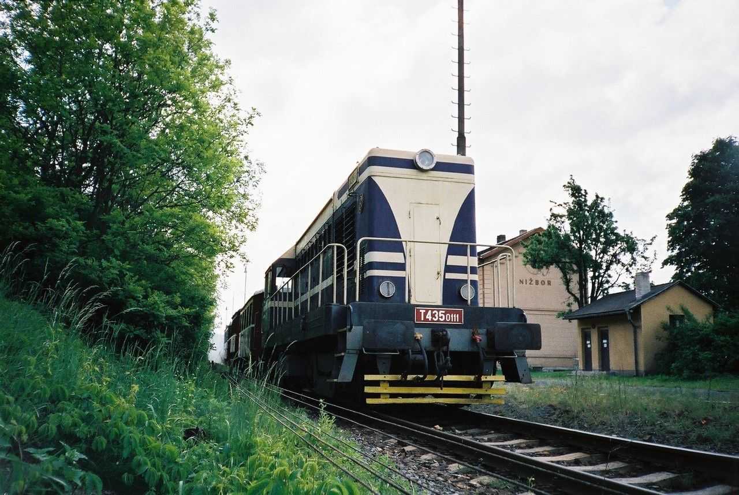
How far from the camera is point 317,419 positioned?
7.97 m

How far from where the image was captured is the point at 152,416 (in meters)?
4.28

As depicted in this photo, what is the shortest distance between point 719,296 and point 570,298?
24.2 feet

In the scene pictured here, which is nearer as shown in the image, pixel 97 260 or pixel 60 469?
pixel 60 469

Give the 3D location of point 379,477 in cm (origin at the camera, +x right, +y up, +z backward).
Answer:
(6, -143, -346)

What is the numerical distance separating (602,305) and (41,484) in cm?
2647

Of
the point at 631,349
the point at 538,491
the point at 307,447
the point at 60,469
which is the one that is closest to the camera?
the point at 60,469

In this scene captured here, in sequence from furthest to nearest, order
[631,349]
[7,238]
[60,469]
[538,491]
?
[631,349] > [7,238] > [538,491] > [60,469]

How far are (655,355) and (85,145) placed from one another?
71.3 ft

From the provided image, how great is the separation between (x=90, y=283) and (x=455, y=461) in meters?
6.18

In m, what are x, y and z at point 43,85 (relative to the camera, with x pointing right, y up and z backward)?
(-4.57, 2.27, -7.82)

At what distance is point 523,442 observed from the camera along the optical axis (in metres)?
5.71

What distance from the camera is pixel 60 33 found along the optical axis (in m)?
8.20

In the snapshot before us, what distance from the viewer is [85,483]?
2.70 m

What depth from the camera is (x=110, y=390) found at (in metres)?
4.29

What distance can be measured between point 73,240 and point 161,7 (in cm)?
414

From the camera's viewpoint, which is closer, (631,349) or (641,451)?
(641,451)

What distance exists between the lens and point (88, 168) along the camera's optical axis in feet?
29.6

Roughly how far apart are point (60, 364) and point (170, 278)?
5291 mm

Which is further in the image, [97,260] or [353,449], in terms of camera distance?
[97,260]

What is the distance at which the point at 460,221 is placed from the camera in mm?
8648

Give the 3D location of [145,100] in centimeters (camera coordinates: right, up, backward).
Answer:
(-349, 229, -868)

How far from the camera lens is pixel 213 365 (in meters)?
10.9
